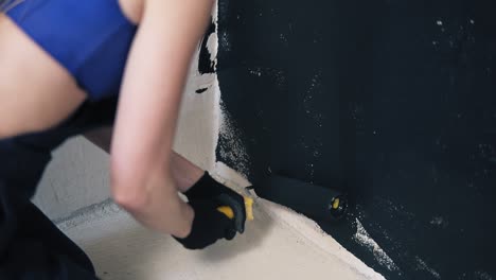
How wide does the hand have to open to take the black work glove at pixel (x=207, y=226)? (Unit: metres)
Roughly 0.11 metres
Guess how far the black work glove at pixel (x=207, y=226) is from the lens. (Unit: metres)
Roughly 1.84 metres
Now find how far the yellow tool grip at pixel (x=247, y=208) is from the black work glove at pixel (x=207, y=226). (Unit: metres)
Roughly 0.21 metres
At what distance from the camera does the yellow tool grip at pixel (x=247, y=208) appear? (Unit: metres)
Roughly 2.03 metres
